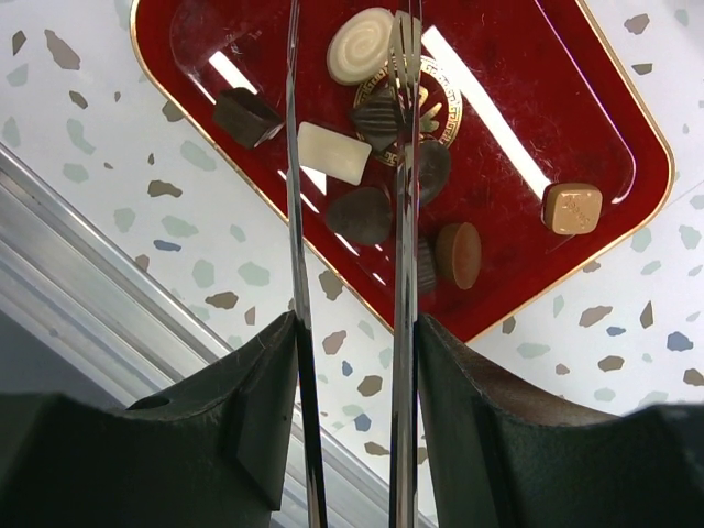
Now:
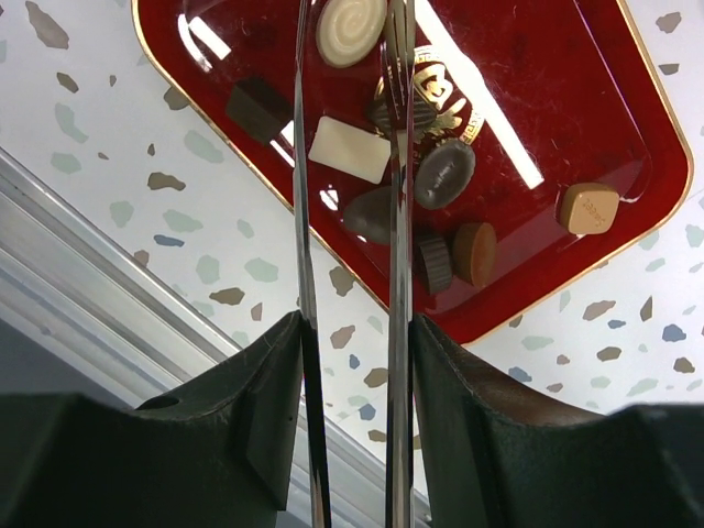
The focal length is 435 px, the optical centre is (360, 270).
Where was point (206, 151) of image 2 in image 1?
[200, 159]
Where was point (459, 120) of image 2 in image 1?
[436, 124]
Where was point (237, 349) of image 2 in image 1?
[230, 351]
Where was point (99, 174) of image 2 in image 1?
[105, 182]
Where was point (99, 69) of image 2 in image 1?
[106, 87]
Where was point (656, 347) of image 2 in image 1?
[661, 356]
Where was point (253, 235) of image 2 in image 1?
[245, 240]
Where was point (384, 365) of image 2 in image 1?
[378, 372]
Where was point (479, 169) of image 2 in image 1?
[458, 172]
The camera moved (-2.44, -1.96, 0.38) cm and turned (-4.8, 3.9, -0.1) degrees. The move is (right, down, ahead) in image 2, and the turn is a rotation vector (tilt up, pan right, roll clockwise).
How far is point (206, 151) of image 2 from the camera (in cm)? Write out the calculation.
In image 1: (200, 159)
Lens distortion: small
Without the rotation = (200, 159) rotated by (4.8, -3.9, 0.1) degrees = (161, 115)
Parallax in x = 161 - 206 = -45 px
Pixels from centre = 161 - 360 = -199 px
Depth = (focal length * move right - pixels from centre * move ahead) / parallax = (435 * (-2.44) - (-199) * 0.38) / (-45) = (-1061.4 - (-75.62)) / (-45) = -985.78 / (-45) = 21.9 cm
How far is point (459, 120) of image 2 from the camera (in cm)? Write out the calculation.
In image 1: (436, 124)
Lens distortion: small
Without the rotation = (436, 124) rotated by (4.8, -3.9, 0.1) degrees = (408, 84)
Parallax in x = 408 - 459 = -51 px
Pixels from centre = 408 - 360 = 48 px
Depth = (focal length * move right - pixels from centre * move ahead) / parallax = (435 * (-2.44) - 48 * 0.38) / (-51) = (-1061.4 - 18.24) / (-51) = -1079.64 / (-51) = 21.2 cm
